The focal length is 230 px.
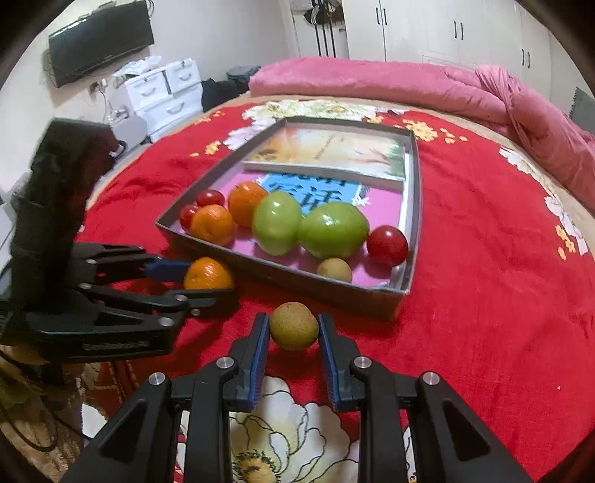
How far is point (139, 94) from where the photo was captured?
2.711 feet

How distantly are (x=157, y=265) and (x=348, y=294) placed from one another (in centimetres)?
14.2

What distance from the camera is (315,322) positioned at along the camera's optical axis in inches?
4.44

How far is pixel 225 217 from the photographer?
184mm

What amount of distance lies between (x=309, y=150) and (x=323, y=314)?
25.0 centimetres

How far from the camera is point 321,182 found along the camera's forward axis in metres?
0.246

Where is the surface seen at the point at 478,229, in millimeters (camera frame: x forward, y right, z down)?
(174, 184, -31)

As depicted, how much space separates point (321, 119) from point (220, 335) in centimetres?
35.8

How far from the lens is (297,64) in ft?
2.052

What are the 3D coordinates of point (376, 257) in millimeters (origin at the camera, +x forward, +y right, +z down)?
(155, 58, -2)

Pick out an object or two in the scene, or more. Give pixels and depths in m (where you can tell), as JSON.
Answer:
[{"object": "black flat wall-mounted television", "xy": [100, 40]}, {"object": "rumpled pink quilt", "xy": [409, 81], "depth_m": 0.460}]

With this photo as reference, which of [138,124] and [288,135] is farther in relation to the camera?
[138,124]

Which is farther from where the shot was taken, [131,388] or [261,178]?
[261,178]

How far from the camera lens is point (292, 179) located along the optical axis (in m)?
0.256

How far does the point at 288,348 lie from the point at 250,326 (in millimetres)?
52

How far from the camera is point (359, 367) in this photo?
0.237ft

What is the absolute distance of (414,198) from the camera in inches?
7.64

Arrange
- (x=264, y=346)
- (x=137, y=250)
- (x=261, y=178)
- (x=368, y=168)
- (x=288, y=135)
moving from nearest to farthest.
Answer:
(x=264, y=346) < (x=137, y=250) < (x=368, y=168) < (x=261, y=178) < (x=288, y=135)
